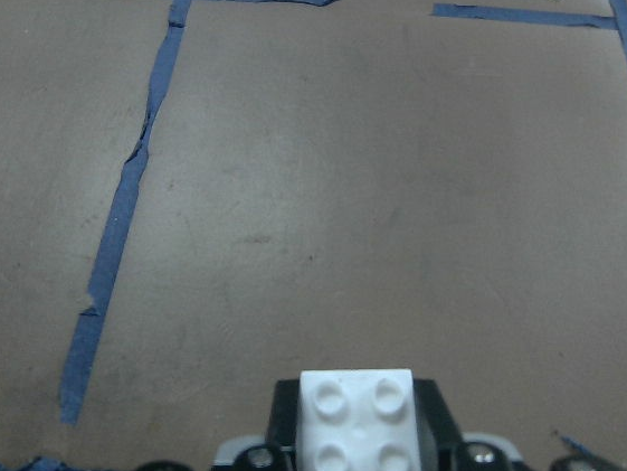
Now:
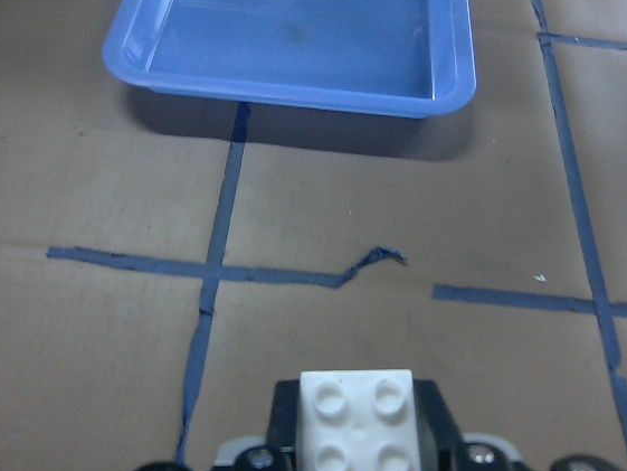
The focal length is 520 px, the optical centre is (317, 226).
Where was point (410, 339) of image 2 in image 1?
[407, 49]
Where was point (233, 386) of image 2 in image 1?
[206, 88]
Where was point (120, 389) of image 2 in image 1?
[79, 91]
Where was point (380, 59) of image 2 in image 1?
out of view
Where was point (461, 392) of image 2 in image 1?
[464, 94]
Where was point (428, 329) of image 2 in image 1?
[427, 40]
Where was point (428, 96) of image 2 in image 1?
out of view
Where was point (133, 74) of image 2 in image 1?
out of view
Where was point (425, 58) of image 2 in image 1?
out of view
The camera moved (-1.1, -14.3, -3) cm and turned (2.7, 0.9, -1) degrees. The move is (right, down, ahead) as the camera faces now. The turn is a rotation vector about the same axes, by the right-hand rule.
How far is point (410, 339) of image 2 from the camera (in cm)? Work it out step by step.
Match in image 1: (407, 49)
Lens distortion: small
With the camera's turn undone = (407, 49) rotated by (-2.7, -0.9, 1) degrees = (400, 78)
Shift in y = 78 - 339 = -261 px
Pixels from centre = 78 - 226 = -148 px
Depth = (focal length × move down - pixels from centre × move ahead) / shift = (520 × (-14.3) - (-148) × (-3)) / (-261) = (-7436 - 444) / (-261) = -7880 / (-261) = 30.2 cm
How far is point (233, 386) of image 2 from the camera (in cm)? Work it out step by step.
Match in image 1: (206, 88)
Lens distortion: small
With the camera's turn undone = (206, 88) rotated by (-2.7, -0.9, 1) degrees = (201, 112)
Shift in y = 112 - 386 = -274 px
Pixels from centre = 112 - 226 = -114 px
Depth = (focal length × move down - pixels from centre × move ahead) / shift = (520 × (-14.3) - (-114) × (-3)) / (-274) = (-7436 - 342) / (-274) = -7778 / (-274) = 28.4 cm
